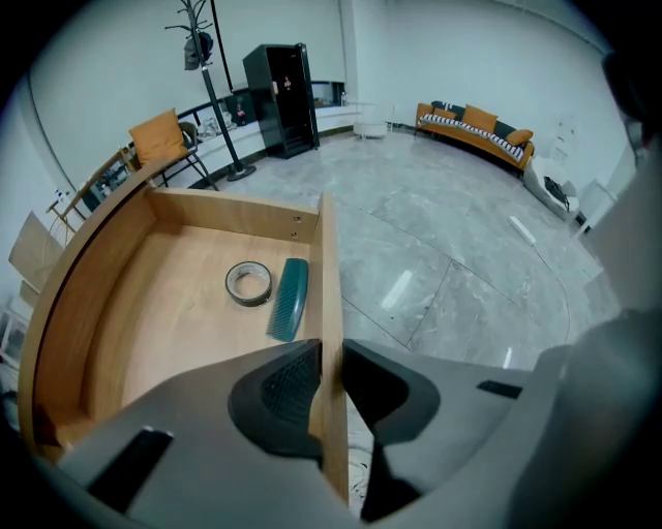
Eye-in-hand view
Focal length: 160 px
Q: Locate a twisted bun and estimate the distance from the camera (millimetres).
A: I can't answer that: there isn't a twisted bun in the photo.
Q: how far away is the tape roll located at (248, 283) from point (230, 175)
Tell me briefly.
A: Approximately 1585 millimetres.
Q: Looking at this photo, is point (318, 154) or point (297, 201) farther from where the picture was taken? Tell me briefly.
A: That's point (318, 154).
